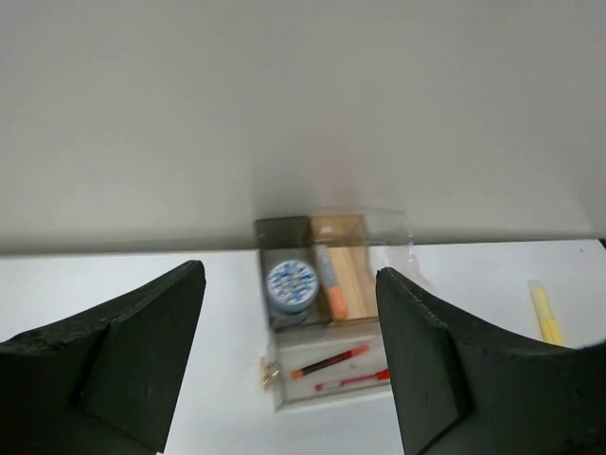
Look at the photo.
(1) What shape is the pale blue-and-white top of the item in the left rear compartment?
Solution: Round
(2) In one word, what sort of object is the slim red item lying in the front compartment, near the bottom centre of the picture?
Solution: Pen
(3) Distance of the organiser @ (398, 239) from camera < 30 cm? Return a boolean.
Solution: False
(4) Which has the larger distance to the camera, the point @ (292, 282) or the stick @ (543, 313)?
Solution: The stick.
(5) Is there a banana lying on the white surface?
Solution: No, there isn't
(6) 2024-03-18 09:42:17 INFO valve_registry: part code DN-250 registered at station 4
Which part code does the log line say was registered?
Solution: DN-250
